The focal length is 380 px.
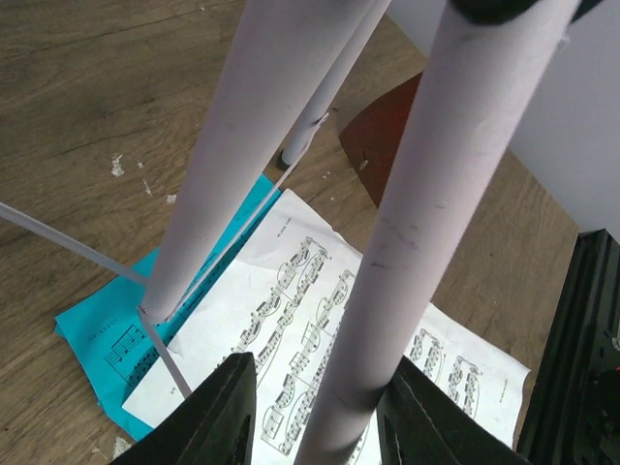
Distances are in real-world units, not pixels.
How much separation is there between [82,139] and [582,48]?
0.614m

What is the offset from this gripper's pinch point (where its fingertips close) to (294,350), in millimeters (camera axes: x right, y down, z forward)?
(-16, 51, 190)

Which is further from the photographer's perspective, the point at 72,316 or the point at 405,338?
the point at 72,316

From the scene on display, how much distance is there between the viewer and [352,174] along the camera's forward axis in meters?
0.402

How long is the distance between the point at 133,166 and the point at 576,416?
0.490 m

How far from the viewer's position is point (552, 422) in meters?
0.384

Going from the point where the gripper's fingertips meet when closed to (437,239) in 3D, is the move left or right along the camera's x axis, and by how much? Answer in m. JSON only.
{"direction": "right", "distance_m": 0.018}

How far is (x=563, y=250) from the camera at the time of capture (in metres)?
0.538

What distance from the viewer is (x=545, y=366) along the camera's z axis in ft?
1.367

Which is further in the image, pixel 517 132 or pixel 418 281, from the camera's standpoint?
pixel 517 132

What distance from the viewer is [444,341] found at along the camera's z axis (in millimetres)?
358

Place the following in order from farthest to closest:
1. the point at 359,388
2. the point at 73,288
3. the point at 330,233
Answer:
the point at 330,233
the point at 73,288
the point at 359,388

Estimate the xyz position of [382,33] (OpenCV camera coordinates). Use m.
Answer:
(0.101, -0.299, 0.557)

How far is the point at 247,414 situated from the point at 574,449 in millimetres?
423

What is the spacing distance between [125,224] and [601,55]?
615 millimetres

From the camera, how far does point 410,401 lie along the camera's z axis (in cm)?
6.7

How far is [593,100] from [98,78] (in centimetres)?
61.9

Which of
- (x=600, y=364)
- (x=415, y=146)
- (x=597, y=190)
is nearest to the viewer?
(x=415, y=146)

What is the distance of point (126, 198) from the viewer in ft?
0.921

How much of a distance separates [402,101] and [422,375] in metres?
0.314

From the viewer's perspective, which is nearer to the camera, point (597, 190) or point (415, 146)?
point (415, 146)

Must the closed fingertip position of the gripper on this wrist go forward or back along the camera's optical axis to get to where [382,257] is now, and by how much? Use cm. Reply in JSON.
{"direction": "back", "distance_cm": 3.4}

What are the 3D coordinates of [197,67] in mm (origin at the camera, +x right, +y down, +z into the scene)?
(-113, -163, 366)

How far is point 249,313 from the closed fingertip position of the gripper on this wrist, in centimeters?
18.9

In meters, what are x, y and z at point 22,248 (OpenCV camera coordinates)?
(-0.184, 0.008, 0.237)

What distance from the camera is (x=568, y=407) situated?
0.396m

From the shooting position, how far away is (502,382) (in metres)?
0.368
